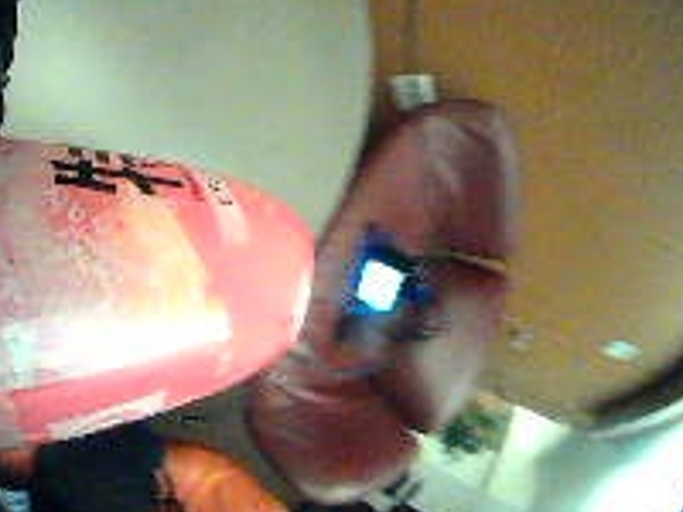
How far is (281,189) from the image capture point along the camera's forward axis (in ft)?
1.194

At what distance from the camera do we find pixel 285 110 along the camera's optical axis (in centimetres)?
33.0

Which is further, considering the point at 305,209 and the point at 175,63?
the point at 305,209

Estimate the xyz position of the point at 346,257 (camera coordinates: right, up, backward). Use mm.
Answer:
(11, -4, -509)

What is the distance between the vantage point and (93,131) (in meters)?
0.155

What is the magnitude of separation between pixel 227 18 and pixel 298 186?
261mm

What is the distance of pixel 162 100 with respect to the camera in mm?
201

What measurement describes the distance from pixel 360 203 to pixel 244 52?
33.6 cm

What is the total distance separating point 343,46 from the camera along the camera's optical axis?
15.03 inches

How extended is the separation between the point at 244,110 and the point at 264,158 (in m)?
0.070

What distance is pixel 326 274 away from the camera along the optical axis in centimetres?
47.7

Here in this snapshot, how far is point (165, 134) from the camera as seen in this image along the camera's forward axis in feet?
0.710

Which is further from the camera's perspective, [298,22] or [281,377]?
[281,377]

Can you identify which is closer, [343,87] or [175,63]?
[175,63]

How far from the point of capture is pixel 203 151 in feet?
0.843

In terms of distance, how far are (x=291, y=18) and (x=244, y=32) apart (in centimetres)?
9.8

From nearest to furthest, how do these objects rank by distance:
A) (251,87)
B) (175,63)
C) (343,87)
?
(175,63) → (251,87) → (343,87)

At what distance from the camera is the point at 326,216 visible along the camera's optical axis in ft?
1.484

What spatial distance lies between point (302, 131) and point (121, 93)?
254 millimetres

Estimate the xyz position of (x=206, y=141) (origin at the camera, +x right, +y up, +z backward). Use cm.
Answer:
(-15.4, 13.5, -25.6)

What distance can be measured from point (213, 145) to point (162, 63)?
114 mm

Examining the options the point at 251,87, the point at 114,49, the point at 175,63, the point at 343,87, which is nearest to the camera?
the point at 114,49

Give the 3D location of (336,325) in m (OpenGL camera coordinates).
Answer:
(-0.008, -0.144, -0.524)
